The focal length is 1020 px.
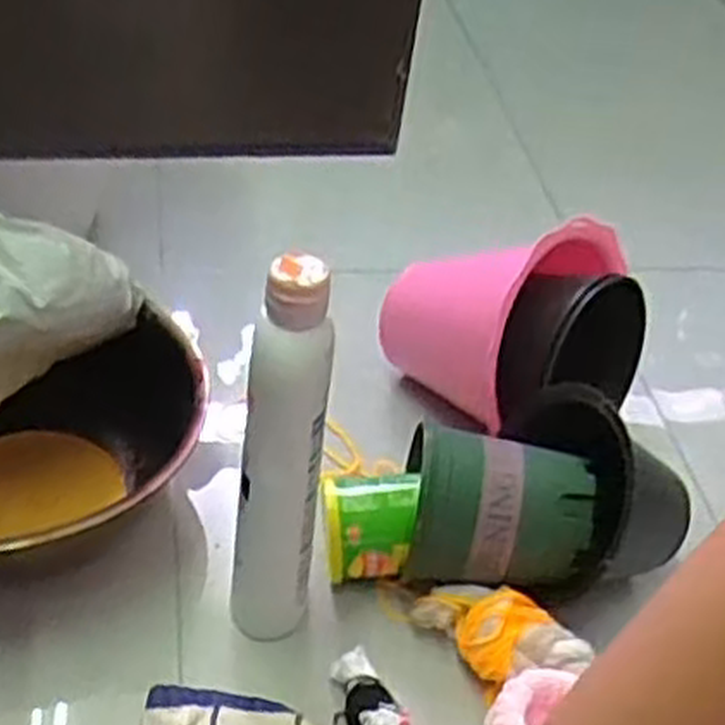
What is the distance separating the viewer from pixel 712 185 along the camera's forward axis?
3.788 feet

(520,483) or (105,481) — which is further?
(105,481)

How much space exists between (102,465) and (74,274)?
0.458ft

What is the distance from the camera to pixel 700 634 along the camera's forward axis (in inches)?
12.39

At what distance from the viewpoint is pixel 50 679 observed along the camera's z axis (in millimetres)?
649

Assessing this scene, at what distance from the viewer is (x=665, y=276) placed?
1.02 meters

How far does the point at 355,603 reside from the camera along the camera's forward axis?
68.0 centimetres

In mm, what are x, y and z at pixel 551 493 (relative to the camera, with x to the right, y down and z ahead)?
(116, 83, 638)

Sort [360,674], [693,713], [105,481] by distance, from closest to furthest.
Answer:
[693,713]
[360,674]
[105,481]

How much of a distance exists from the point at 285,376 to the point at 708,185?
77.0 cm

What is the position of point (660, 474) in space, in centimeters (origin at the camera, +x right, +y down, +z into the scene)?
(18.9, 7.4, 66.6)

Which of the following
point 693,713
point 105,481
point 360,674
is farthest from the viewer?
point 105,481

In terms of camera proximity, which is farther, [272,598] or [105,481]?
[105,481]

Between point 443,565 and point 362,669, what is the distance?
0.308 feet

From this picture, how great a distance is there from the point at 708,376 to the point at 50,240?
26.83 inches

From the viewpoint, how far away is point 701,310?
1053mm

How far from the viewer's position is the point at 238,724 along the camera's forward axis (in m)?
0.56

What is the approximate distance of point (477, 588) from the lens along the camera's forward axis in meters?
0.66

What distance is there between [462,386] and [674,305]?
307 millimetres

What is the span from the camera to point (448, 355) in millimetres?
832

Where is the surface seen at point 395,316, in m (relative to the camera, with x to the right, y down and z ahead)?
(0.024, -0.032, 0.826)

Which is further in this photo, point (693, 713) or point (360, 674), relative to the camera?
point (360, 674)

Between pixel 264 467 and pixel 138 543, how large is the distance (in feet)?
0.55
